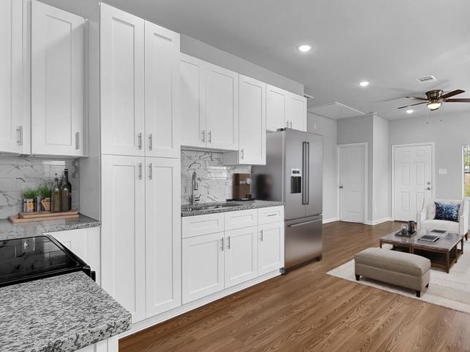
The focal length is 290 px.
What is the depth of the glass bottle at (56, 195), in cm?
238.3
